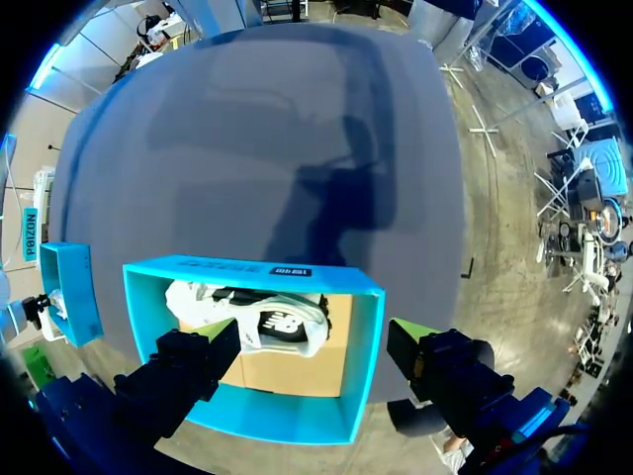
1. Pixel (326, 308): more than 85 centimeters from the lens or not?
no
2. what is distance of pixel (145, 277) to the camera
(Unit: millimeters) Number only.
266
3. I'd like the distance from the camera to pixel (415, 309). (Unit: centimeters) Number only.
36.3
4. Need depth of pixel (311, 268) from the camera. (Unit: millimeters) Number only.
319
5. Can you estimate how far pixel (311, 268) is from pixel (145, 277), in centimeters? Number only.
28.7
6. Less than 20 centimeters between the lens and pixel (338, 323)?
no
